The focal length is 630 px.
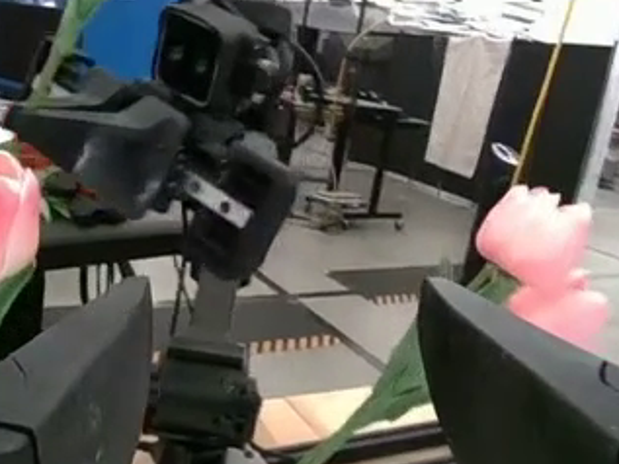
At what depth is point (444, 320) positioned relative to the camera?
0.098 meters

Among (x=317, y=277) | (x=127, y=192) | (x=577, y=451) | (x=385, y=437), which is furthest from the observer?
(x=317, y=277)

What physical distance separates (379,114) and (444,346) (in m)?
4.883

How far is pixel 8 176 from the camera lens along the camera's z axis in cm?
20.6

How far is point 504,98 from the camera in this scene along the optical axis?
19.459 feet

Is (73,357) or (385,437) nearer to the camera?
(73,357)

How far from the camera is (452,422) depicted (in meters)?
0.097

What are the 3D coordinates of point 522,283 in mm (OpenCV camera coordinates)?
(106, 26, 336)

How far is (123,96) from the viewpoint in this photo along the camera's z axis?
319 millimetres

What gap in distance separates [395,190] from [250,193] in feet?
20.253

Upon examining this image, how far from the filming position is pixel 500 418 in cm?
8.4

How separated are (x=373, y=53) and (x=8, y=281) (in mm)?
4808

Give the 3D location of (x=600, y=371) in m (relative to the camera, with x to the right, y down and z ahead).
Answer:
(0.033, 0.016, 0.077)

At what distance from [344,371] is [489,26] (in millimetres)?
3687

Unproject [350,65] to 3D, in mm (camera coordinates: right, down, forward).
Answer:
(297, -1267, 4788)

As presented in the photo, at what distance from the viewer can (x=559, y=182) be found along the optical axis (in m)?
5.750

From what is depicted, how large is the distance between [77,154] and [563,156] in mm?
5865

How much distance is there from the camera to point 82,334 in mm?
79

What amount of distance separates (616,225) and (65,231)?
573.9 centimetres

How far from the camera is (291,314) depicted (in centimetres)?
324.2

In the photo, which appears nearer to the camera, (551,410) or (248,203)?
(551,410)

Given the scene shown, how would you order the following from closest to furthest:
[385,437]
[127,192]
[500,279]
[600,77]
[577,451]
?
[577,451]
[127,192]
[500,279]
[385,437]
[600,77]

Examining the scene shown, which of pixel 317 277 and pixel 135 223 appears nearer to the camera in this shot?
pixel 135 223
